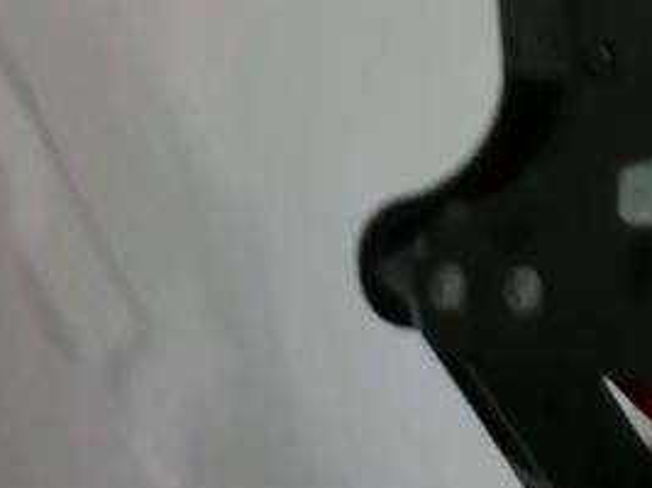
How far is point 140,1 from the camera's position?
0.353 m

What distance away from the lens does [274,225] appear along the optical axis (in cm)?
35.7

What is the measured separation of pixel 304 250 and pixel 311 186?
0.028m

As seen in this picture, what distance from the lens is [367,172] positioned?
431 millimetres

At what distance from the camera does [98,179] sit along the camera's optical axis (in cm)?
29.6

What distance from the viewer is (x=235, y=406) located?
0.987ft

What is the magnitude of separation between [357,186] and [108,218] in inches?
5.40

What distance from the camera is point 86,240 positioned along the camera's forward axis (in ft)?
0.924

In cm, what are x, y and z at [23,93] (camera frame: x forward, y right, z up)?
(28.7, -5.6, 2.8)

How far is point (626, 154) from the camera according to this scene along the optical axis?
0.183 metres

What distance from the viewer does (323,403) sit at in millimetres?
333

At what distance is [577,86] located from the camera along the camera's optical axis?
0.596 ft

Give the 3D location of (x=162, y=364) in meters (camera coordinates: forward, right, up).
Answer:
(0.285, -0.030, -0.022)

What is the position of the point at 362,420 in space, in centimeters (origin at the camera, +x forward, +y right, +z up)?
(34.7, 0.9, -4.1)
